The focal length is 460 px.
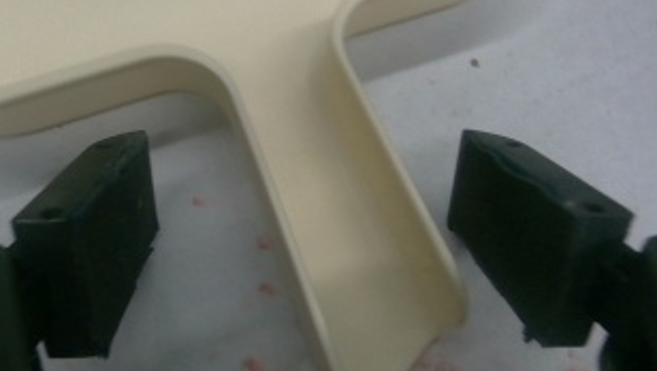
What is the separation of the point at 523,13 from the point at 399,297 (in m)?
0.085

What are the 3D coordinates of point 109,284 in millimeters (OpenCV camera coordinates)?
(-35, 16, 70)

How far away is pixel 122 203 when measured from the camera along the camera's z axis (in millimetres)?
75

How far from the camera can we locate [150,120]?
109 millimetres

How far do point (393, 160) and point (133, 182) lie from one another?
1.98 inches

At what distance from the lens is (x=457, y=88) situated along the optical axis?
12.1 centimetres

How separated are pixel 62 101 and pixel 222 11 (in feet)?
0.164

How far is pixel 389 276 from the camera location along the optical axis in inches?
4.08

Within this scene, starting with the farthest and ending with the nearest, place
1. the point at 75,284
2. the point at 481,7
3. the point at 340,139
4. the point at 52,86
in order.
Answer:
1. the point at 481,7
2. the point at 340,139
3. the point at 52,86
4. the point at 75,284

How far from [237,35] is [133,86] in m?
0.035

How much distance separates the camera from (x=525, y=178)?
78 mm

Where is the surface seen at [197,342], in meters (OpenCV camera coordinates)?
(-0.028, 0.033, 0.095)

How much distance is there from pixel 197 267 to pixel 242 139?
0.030 meters

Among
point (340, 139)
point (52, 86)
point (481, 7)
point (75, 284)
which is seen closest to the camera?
point (75, 284)

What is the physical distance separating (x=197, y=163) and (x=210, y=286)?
29mm

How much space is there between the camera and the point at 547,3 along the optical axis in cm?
13.4

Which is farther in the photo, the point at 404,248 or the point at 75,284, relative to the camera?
the point at 404,248

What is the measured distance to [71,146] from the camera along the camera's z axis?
4.03 inches

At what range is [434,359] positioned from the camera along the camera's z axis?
99 mm

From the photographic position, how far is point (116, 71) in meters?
0.088

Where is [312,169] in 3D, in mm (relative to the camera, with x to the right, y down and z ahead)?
(-4, -4, 106)

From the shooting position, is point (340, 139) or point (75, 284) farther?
point (340, 139)

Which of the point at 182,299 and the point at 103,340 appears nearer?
the point at 103,340
